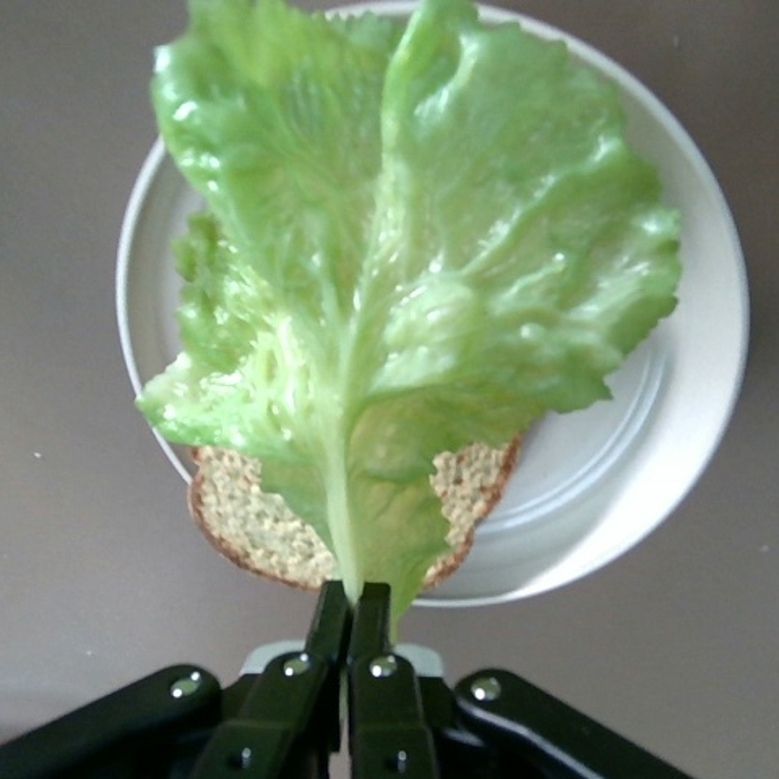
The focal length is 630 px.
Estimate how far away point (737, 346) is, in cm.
18.0
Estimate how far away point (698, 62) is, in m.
0.177
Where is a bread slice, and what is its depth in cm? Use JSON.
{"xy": [255, 529], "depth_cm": 22.1}
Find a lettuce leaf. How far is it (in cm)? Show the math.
Pixel: (404, 310)
Edges: (154, 60), (563, 412)
Apparent size = √((563 - 154)² + (412 - 60)²) = 540 px
Actual size ≈ 10.5 cm
Depth = focal length × actual size / apparent size = 630 × 10.5 / 540 = 12.2 cm
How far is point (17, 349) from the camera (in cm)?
26.1
